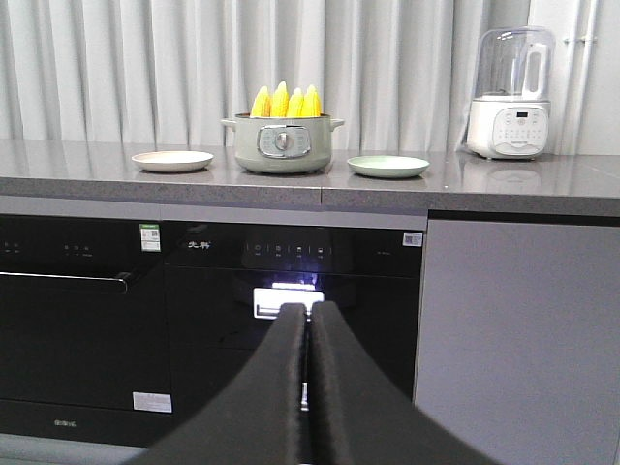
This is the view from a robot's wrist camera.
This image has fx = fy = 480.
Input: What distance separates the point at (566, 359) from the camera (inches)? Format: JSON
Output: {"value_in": 41.8}
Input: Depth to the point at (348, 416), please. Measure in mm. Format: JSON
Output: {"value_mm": 70}
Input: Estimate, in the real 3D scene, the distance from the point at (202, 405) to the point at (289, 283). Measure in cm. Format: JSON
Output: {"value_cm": 40.7}
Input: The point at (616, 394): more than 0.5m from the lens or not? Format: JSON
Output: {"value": true}
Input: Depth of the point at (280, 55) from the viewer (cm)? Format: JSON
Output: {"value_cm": 155.8}
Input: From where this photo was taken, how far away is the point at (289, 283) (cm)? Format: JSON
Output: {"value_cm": 109.3}
